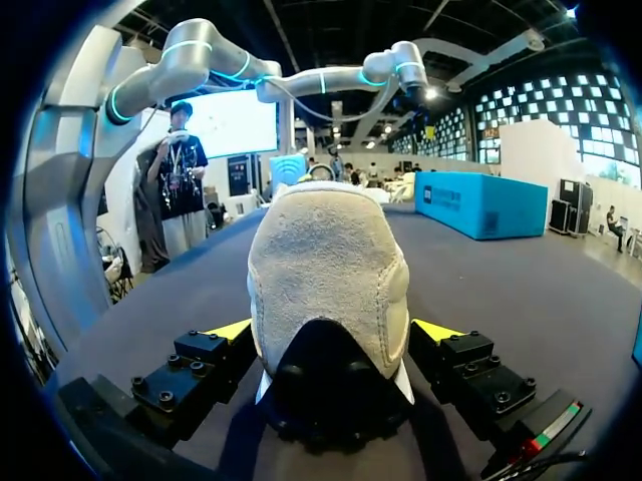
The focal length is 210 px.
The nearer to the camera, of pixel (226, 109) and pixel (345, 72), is pixel (345, 72).
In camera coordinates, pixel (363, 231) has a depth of 6cm.
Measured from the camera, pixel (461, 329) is 15cm away.
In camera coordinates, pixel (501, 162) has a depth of 410cm.
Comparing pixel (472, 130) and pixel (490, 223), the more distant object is pixel (472, 130).
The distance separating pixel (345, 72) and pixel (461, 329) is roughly 80cm.
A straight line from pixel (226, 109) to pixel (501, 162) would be 622cm long.
